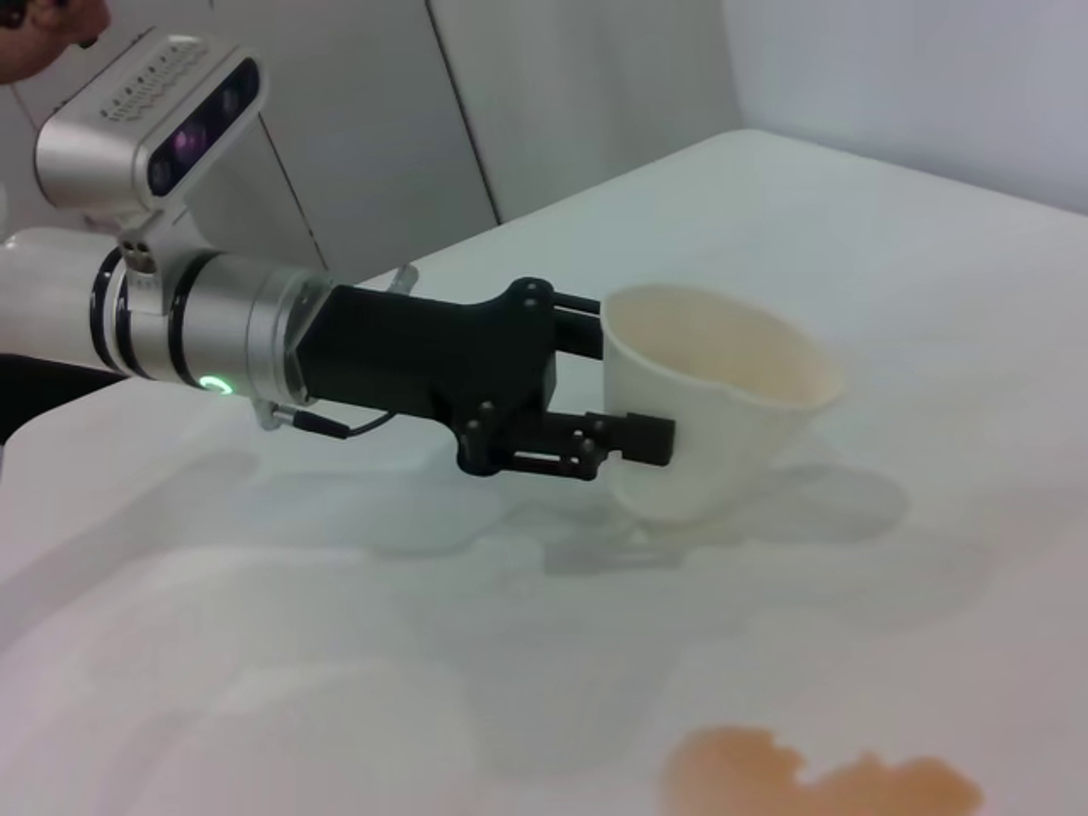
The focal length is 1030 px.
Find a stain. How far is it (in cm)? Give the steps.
Location: (818, 789)
Edge pixels: (665, 771), (961, 771)
Size in the image = 961 - 665 = 296 px
Physical size ~ 8.8 cm
Depth = focal length * physical size / size in the image = 1030 * 8.8 / 296 = 30.6 cm
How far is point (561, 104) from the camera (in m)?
1.470
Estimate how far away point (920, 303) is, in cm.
54.0
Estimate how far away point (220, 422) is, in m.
0.624
